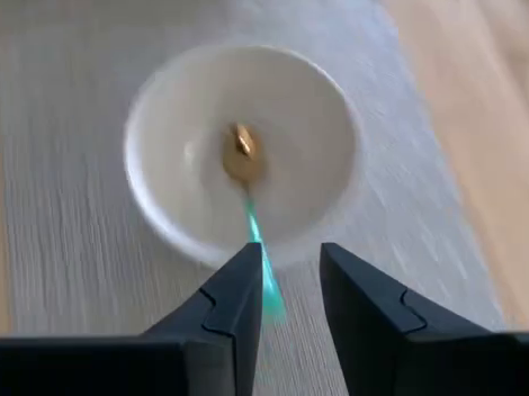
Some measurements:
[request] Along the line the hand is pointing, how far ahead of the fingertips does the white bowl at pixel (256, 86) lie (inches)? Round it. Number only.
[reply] 7
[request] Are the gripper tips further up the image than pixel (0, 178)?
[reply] no
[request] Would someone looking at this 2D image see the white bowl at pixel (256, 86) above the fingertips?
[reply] yes
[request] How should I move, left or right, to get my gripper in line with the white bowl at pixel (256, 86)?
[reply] left
